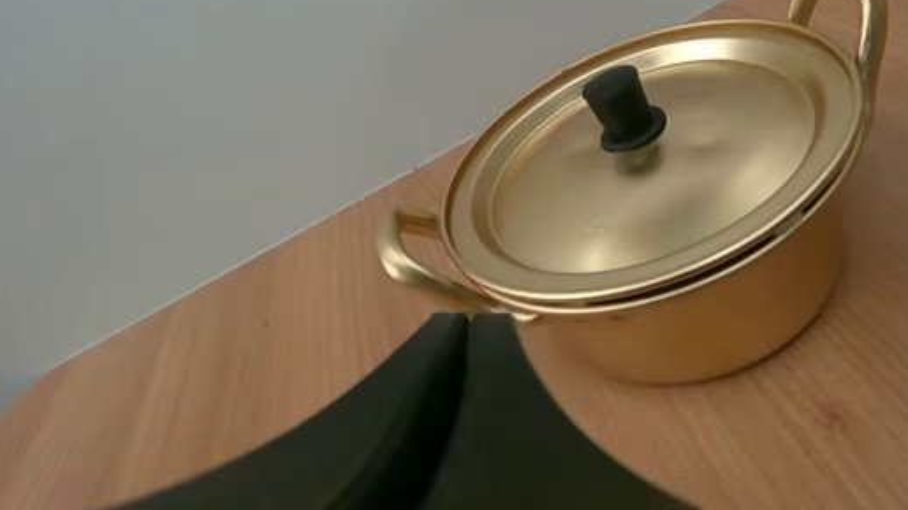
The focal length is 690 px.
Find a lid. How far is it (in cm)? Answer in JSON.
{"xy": [667, 153], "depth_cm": 25.2}
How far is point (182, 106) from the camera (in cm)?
43.4
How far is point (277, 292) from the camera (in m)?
0.438
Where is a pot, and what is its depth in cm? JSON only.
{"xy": [644, 211], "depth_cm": 23.5}
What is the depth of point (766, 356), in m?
0.248
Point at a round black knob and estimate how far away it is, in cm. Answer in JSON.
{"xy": [632, 123], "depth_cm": 25.7}
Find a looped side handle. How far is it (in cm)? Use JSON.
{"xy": [875, 9], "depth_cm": 24.8}
